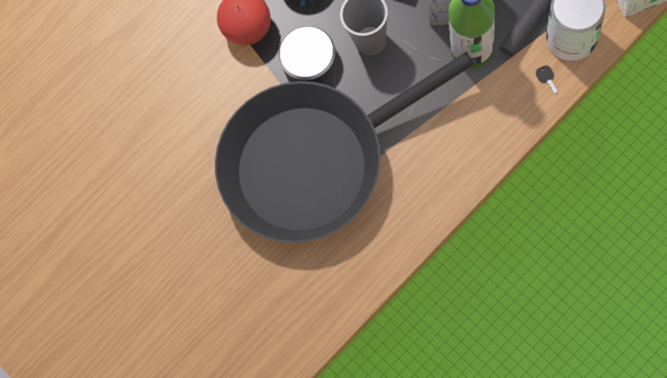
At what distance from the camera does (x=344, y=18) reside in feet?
4.99

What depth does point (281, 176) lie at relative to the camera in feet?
5.10

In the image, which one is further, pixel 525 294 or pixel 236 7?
pixel 525 294

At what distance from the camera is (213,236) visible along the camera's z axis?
154.8cm

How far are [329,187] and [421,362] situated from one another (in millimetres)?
789

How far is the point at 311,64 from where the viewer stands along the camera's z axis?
156.0 cm

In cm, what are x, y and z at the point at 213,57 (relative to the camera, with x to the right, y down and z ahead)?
(-18.3, -20.1, 162.2)

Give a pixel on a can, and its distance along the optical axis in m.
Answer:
(307, 55), 1.564 m

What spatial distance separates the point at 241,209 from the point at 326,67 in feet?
0.79

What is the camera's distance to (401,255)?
1.50 m

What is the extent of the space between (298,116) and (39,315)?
47.8cm

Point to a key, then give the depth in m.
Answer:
[546,76], 1.542 m

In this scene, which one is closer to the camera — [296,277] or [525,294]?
[296,277]

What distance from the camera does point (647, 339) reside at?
2167mm

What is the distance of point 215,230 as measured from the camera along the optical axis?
5.087 ft

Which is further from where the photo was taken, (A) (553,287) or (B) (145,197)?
(A) (553,287)

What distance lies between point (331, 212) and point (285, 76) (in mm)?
225

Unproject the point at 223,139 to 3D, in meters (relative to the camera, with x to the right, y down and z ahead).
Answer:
(-0.159, -0.071, 1.541)

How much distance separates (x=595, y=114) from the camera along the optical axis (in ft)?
7.55
